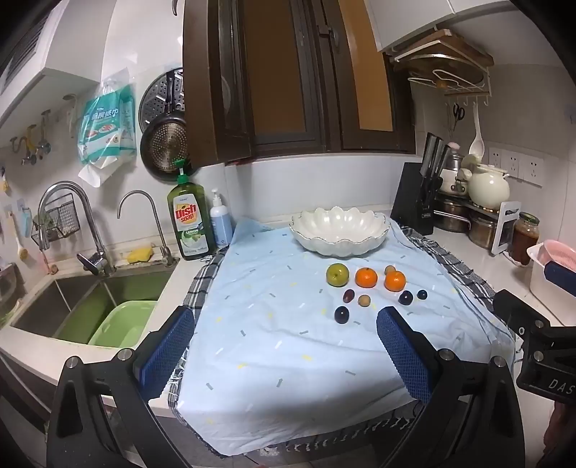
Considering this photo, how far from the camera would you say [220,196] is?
672 mm

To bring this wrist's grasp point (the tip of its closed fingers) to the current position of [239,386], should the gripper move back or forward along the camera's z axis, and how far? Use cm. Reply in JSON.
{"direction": "forward", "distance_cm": 11.6}

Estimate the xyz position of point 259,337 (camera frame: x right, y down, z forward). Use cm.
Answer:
(-4.1, 14.6, 32.7)

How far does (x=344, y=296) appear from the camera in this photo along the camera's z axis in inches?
15.46

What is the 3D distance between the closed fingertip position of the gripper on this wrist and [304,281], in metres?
0.342

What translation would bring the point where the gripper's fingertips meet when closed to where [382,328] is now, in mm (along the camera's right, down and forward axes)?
(49, 8, -32)

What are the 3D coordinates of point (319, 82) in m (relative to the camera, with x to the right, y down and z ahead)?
(0.127, -0.596, 0.647)

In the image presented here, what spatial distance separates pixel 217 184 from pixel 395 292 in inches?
22.81

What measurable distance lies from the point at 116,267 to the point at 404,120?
125.6cm

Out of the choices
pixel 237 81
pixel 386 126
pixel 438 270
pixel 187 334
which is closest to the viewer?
pixel 187 334

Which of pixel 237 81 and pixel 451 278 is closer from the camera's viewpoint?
pixel 451 278

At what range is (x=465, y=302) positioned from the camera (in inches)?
12.35

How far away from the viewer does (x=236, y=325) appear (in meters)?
0.356

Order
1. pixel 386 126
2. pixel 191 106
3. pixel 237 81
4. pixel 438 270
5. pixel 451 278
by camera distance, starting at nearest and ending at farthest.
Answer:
pixel 191 106 → pixel 451 278 → pixel 438 270 → pixel 237 81 → pixel 386 126

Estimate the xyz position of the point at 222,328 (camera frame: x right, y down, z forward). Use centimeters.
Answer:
(-10.8, 14.4, 35.0)

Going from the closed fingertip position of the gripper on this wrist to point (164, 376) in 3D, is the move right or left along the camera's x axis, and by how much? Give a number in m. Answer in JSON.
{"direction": "left", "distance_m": 0.049}

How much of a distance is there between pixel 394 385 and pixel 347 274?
0.806 ft

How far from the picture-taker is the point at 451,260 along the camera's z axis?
0.464 meters

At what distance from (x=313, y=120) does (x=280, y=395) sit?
84.6 cm

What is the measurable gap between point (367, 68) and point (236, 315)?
940mm

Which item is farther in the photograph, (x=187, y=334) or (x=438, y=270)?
(x=438, y=270)

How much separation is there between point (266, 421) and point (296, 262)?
0.385 meters

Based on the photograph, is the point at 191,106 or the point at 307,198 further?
the point at 307,198

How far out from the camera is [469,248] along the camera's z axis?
51.0 centimetres

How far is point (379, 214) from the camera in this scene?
71.5cm

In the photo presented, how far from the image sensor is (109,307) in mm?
590

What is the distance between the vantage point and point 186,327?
0.095 meters
